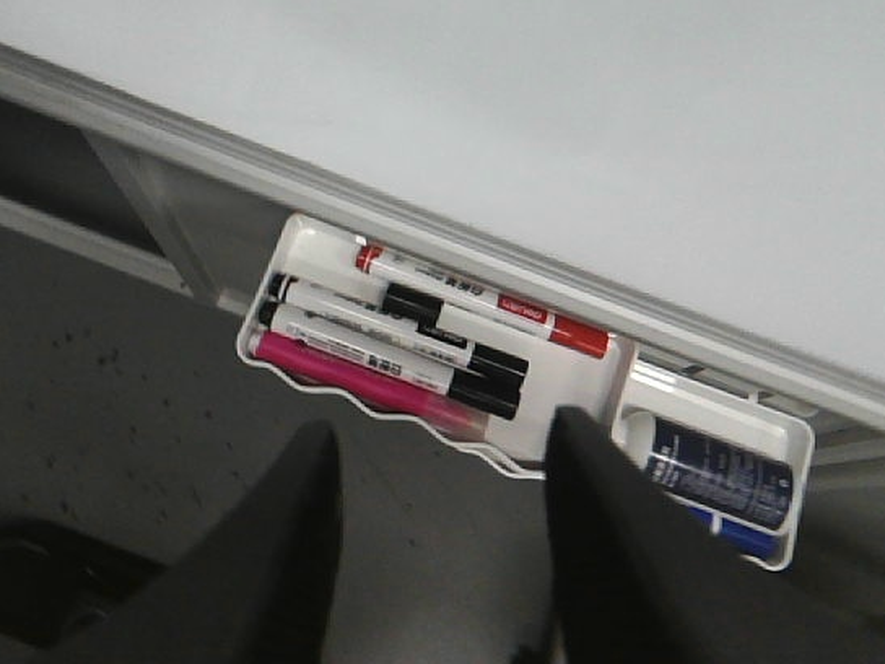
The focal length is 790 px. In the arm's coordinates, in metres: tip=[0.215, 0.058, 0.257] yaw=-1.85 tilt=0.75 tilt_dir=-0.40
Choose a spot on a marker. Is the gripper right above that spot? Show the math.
Marker: at (435, 285)
Going straight down, the gripper lands at: (373, 567)
Offset right in the picture ≈ 0.025 m
Offset up in the picture ≈ 0.132 m
Picture right, in the arm's axes = (cos(yaw), sin(yaw)) = (cos(-1.85), sin(-1.85)) = (-0.276, -0.961)
Picture up, in the arm's axes = (-sin(yaw), cos(yaw)) = (0.961, -0.276)
Move = offset right × picture right + offset up × picture up = 0.025 × (-0.276, -0.961) + 0.132 × (0.961, -0.276) = (0.120, -0.060) m
New position = tip + move = (0.215, 0.058) + (0.120, -0.060) = (0.335, -0.002) m
Length of the move = √(0.120² + (-0.060)²) = 0.134 m
Lined up (within 0.02 m)? 0.134 ≥ 0.02, so no
